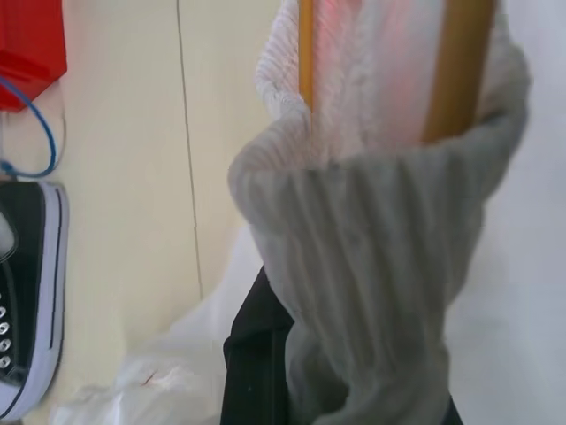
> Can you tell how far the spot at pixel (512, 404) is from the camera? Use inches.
6.1 inches
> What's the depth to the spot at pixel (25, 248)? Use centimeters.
37.1 centimeters
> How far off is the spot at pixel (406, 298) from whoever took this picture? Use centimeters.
7.7 centimeters
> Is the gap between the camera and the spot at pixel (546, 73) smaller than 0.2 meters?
Yes
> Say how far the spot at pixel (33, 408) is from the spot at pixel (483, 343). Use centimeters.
46.9 centimeters
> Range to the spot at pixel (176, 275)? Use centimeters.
28.2 centimeters
